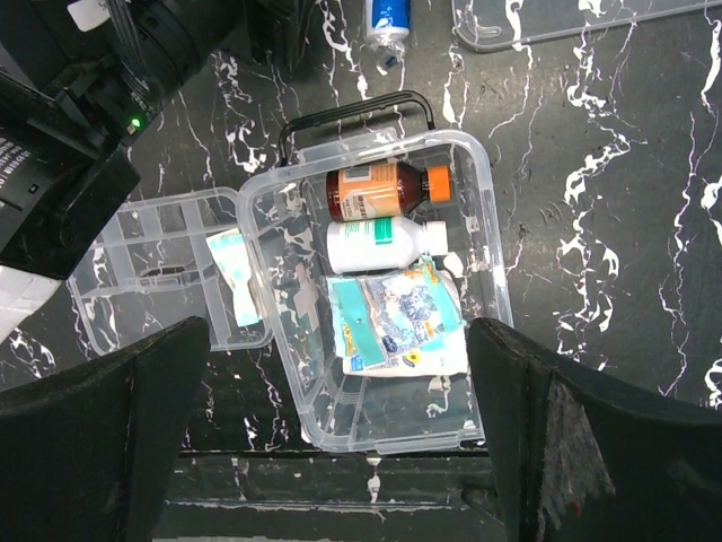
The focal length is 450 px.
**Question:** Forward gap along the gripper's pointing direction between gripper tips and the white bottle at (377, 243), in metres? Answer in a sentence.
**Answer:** The remaining forward travel before the fingers are even with the white bottle at (377, 243) is 0.171 m.

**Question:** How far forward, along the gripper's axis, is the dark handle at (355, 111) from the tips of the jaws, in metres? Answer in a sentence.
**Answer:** Only counting the approach direction, the dark handle at (355, 111) is forward of the fingertip plane by 0.266 m.

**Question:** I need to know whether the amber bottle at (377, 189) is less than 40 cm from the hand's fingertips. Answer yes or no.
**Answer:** yes

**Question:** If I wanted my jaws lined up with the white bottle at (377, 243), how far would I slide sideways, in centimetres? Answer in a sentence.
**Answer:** I need to move sideways to line up with the white bottle at (377, 243), and the move is 2.4 cm to the right.

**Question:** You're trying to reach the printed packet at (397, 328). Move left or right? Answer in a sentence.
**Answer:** In the photo, the printed packet at (397, 328) is found to the right of the gripper.

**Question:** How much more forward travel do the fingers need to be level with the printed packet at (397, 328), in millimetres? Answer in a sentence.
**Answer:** Along where the gripper points, the separation between its tips and the printed packet at (397, 328) is 120 mm.

